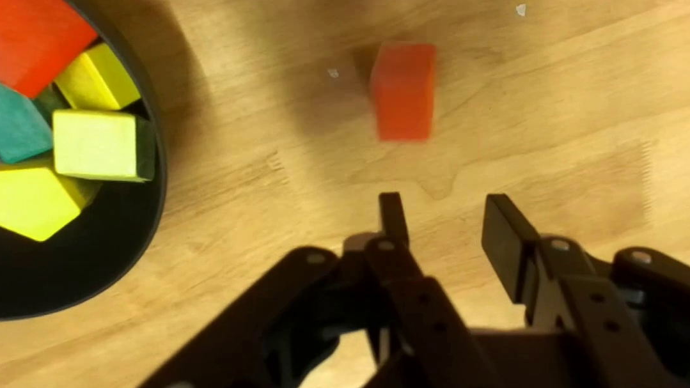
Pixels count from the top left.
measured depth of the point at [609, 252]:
12.9 in
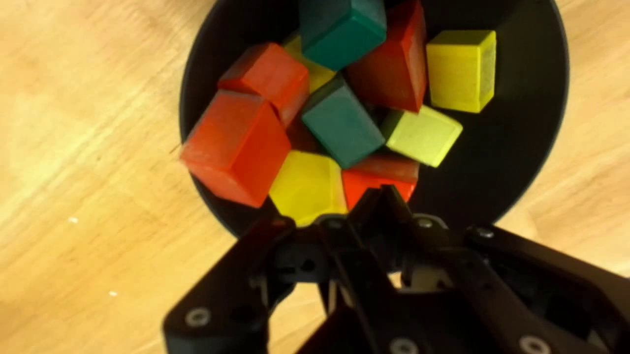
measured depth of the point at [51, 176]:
9.0 in
